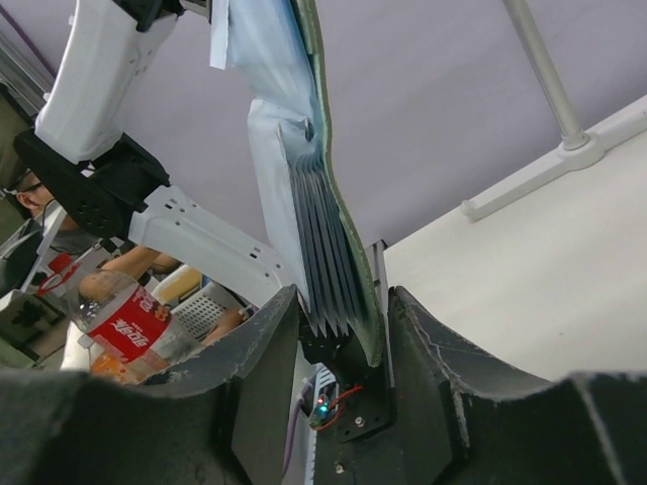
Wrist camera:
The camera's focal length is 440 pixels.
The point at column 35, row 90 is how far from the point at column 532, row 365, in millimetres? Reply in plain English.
In the real scene, the point at column 532, row 365 and the point at column 35, row 90 are separated by 798 millimetres, point to point.

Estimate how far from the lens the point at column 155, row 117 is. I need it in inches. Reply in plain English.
The point at column 155, row 117 has a depth from the camera of 29.0 inches.

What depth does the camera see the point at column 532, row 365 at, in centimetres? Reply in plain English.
The camera is separated from the point at column 532, row 365 by 41.0 centimetres.

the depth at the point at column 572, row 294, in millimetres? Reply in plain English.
The depth of the point at column 572, row 294 is 441 millimetres.

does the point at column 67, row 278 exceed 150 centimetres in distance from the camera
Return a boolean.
False

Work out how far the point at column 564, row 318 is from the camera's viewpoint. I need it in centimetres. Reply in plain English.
The range from the camera to the point at column 564, row 318 is 42.5 centimetres.

